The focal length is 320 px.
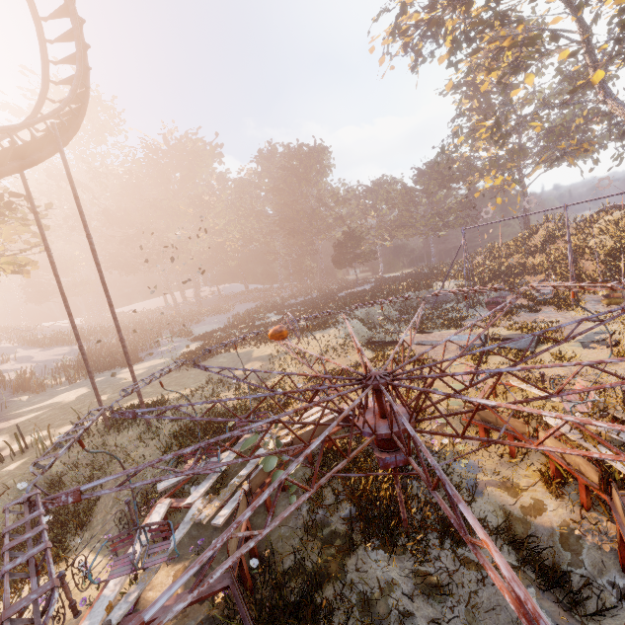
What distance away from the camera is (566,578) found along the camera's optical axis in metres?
5.46

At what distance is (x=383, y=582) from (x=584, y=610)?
2942 mm

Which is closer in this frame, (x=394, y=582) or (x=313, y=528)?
(x=394, y=582)

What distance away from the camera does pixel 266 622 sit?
518 cm

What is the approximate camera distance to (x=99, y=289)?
194 ft

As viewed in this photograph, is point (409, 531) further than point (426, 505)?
No

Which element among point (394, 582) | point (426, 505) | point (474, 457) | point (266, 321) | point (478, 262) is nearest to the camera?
point (394, 582)

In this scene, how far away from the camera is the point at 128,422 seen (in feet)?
44.5

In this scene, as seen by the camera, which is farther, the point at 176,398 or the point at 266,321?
the point at 266,321

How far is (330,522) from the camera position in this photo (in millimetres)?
7122

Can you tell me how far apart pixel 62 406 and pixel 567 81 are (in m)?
62.9

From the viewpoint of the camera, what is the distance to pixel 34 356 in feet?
105

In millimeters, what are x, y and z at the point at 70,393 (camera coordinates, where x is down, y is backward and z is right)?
(5528, -21507, -16547)

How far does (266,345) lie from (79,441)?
61.1 feet

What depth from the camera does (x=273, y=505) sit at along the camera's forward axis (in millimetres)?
3113

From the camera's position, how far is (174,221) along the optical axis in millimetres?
55046

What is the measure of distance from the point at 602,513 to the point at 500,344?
3.66m

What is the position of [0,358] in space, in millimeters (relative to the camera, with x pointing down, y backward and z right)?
(4649, -31580, -31357)

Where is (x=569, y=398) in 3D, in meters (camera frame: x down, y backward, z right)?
(2.02, -7.46, 6.04)

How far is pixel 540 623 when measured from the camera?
60.8 inches

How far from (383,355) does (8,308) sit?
8911cm

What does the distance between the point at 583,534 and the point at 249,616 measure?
19.1 feet

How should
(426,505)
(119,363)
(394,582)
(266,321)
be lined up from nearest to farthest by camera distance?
(394,582), (426,505), (119,363), (266,321)
